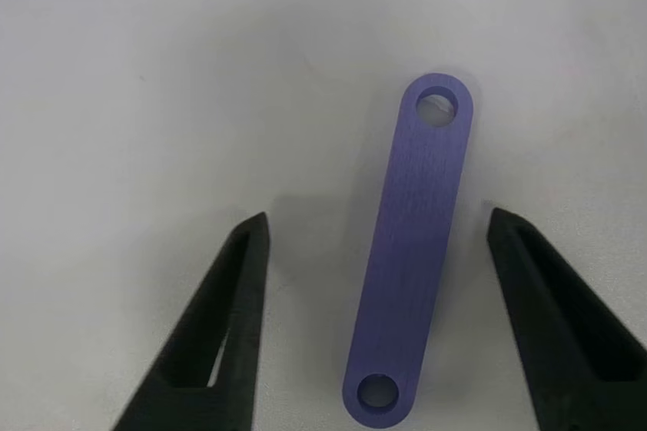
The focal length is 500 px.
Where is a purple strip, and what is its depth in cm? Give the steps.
Location: (412, 231)
Edge pixels: (372, 427), (444, 75)
Size in pixels = √((444 - 372)² + (427 - 75)²) = 359 px
Real size ≈ 8.8 cm
Distance from the camera = focal length · real size / size in pixels = 500 · 8.8 / 359 = 12.3 cm
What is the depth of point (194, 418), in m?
0.071
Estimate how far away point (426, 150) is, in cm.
12.1
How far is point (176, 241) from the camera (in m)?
0.131
